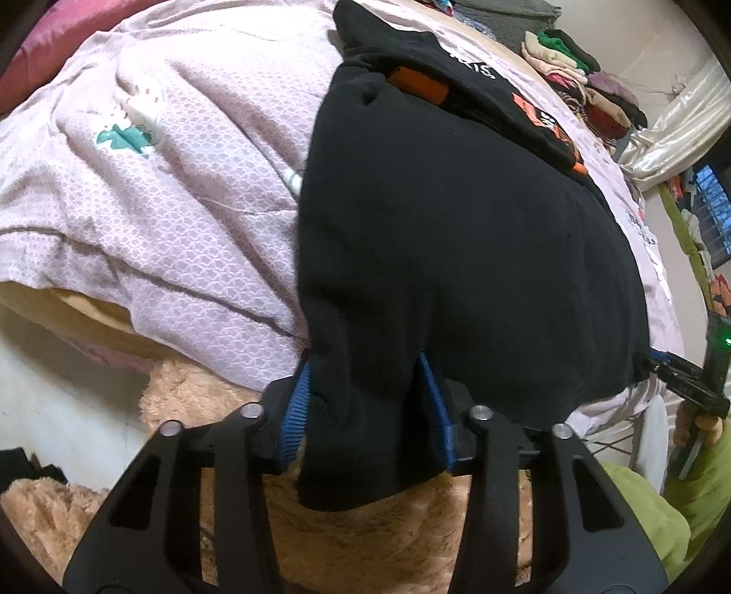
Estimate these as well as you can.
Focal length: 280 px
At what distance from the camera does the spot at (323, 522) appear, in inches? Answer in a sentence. It's about 3.5 inches away.
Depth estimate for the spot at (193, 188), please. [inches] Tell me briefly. About 3.8 inches.
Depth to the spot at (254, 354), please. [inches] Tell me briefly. Depth: 4.0 inches.
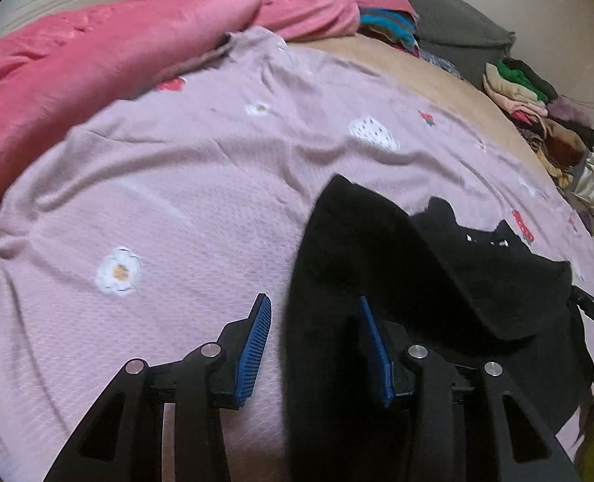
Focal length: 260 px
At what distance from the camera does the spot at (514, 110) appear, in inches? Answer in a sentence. It's about 40.4 inches away.
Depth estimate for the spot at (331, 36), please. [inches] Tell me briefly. About 29.9 inches.
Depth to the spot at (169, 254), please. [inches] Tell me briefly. Depth: 6.2 inches.
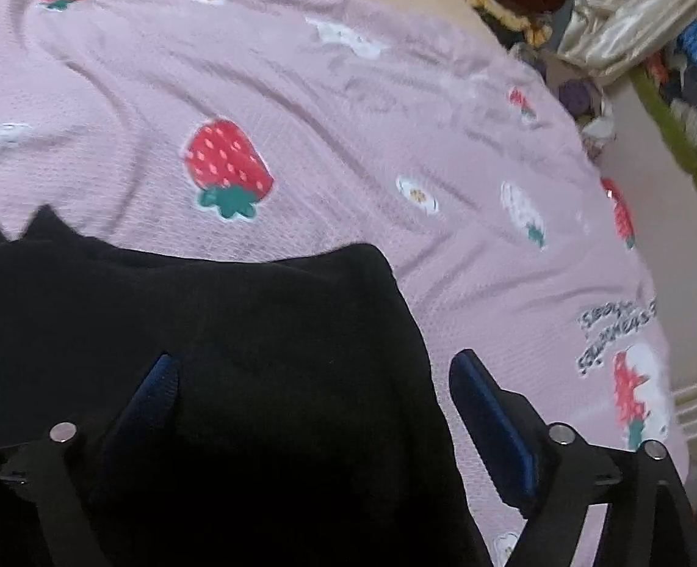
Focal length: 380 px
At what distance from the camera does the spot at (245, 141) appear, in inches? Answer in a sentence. It's about 8.6 inches away.
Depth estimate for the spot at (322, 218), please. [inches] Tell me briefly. About 8.7 inches.
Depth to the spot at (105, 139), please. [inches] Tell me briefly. Depth: 6.7 inches.
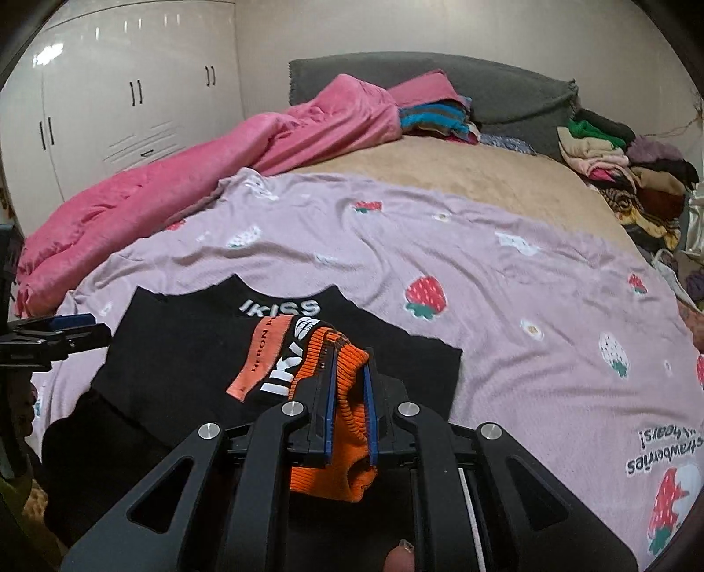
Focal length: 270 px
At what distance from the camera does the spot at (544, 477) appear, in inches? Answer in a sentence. It's about 1.6 inches away.
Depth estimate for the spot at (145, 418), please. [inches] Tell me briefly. About 6.7 inches.
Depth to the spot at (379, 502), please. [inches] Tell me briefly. Depth: 5.7 inches.
